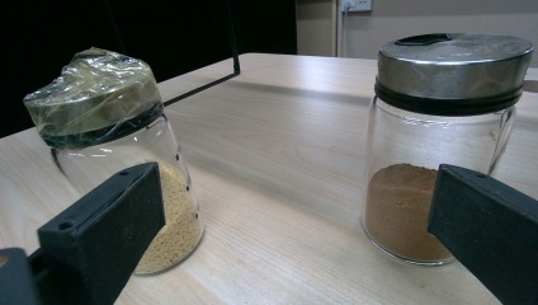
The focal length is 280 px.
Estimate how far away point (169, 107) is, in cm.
40.7
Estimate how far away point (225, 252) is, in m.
0.170
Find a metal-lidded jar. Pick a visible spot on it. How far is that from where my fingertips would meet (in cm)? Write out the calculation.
Where the fingertips would meet: pixel (290, 168), depth ≈ 11.2 cm
Metal-lidded jar: pixel (451, 75), depth ≈ 9.8 cm
Ahead = object depth - fingertip depth = 9.8 - 11.2 = -1.4 cm
Right of the fingertips ≈ 5.7 cm
Down from the fingertips ≈ -3.4 cm
Distance = √(ahead² + right² + down²) = √((-1.4)² + 5.7² + (-3.4)²) = 6.8 cm
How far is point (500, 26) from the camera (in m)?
1.208
